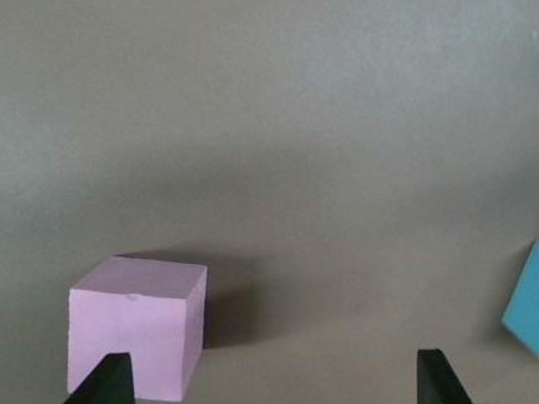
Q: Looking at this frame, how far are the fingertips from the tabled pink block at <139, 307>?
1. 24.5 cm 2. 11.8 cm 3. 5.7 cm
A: 2
